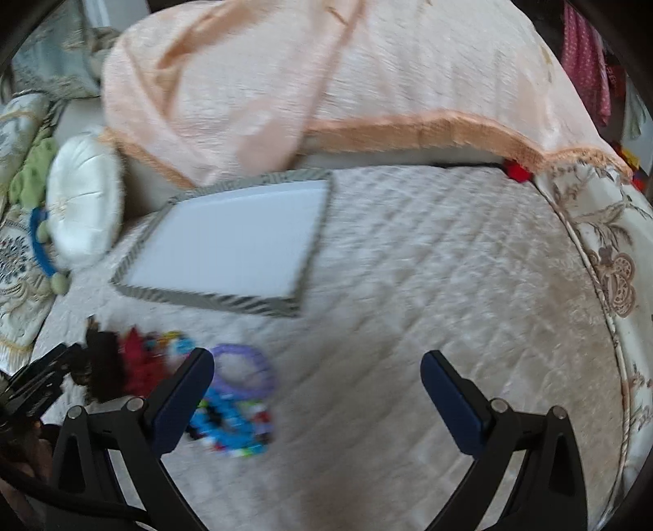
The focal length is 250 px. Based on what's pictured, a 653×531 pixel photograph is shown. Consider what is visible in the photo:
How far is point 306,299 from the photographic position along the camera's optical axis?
0.247m

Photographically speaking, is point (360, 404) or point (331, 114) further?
point (331, 114)

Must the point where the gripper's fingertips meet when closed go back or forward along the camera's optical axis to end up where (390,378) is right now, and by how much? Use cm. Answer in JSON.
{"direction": "forward", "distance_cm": 4.9}

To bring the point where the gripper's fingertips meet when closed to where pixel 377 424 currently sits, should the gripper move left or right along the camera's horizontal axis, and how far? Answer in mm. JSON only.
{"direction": "right", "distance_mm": 44}

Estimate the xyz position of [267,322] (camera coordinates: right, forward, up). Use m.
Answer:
(-0.048, 0.240, -0.043)

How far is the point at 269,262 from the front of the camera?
0.291m

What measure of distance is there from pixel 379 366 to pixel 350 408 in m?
0.041

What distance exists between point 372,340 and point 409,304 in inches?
1.92

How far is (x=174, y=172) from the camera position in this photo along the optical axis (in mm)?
451

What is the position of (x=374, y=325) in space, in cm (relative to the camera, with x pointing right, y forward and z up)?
(5.1, 21.3, -4.1)

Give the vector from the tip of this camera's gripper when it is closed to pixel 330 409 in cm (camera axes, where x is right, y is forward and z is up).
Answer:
(1.0, 4.5, -6.3)

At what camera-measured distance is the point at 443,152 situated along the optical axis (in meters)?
0.347

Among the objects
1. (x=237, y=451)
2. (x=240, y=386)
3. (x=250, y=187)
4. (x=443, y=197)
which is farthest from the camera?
(x=250, y=187)

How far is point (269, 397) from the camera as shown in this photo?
18.9 cm

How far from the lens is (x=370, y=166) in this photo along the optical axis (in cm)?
38.5

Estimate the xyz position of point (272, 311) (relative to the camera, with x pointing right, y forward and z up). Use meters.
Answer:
(-0.040, 0.231, -0.030)

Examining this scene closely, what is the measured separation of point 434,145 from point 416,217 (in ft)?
0.473

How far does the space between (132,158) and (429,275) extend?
65.9cm

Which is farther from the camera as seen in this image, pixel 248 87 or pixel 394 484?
pixel 248 87

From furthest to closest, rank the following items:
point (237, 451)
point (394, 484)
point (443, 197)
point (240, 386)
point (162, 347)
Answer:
point (443, 197), point (162, 347), point (240, 386), point (237, 451), point (394, 484)

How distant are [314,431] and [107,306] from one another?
40.8 centimetres

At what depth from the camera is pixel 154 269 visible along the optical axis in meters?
0.346

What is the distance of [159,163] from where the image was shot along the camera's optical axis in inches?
17.39

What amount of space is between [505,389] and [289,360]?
0.188 meters

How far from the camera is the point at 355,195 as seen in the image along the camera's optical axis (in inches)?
13.37

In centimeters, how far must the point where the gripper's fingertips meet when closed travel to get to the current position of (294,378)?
8.5

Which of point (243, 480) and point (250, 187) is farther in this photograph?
point (250, 187)
